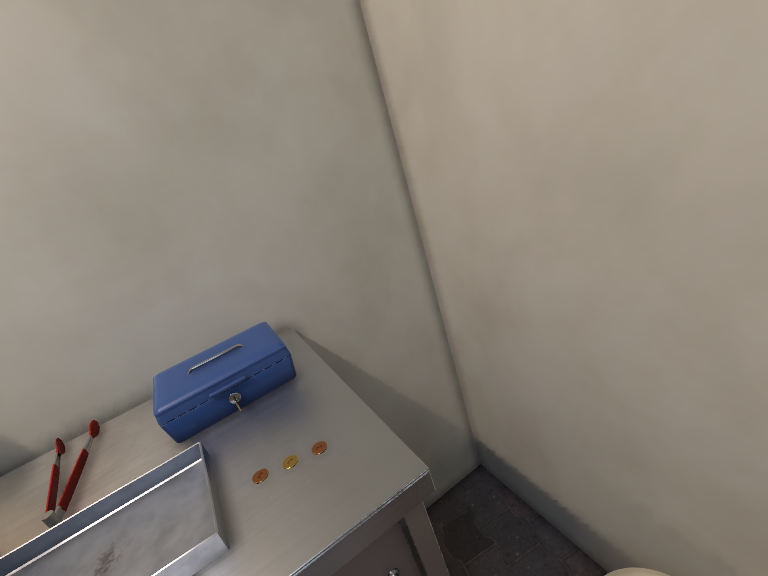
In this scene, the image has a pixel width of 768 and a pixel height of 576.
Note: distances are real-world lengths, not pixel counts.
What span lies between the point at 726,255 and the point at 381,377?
87.8cm

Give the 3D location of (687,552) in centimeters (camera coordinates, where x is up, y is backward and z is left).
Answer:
(-55.2, -81.7, -63.4)

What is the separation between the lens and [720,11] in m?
0.42

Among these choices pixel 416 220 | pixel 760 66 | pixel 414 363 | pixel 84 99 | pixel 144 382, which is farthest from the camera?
pixel 414 363

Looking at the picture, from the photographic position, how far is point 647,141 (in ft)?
1.77

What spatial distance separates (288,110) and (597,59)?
24.68 inches

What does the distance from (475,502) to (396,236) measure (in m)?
1.00

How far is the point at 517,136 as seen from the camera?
2.341 feet

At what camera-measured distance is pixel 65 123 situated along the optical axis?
707mm

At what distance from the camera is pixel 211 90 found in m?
0.81

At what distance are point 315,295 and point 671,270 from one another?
29.69 inches

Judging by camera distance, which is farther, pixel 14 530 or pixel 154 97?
pixel 154 97

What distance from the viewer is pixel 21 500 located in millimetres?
686

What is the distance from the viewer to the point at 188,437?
0.70 meters

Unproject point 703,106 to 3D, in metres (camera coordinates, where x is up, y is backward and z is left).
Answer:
(0.219, -0.471, -0.385)

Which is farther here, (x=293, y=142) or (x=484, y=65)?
(x=293, y=142)

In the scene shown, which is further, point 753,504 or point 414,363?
point 414,363

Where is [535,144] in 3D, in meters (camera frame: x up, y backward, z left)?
(0.253, -0.689, -0.267)

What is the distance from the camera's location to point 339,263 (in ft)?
3.41

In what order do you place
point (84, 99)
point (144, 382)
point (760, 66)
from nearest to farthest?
point (760, 66)
point (84, 99)
point (144, 382)

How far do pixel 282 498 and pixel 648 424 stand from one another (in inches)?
26.99

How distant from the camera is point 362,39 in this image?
94.0 cm

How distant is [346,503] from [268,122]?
2.551 feet
